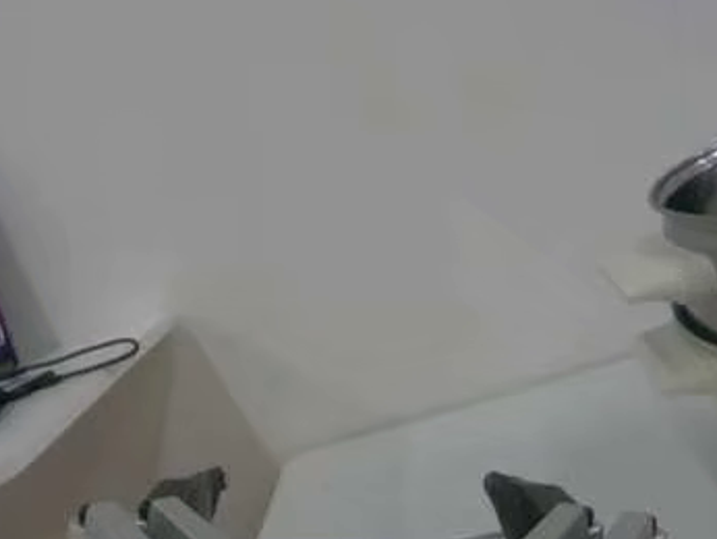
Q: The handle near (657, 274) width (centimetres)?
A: around 6.3 cm
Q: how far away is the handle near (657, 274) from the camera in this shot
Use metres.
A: around 0.364 m
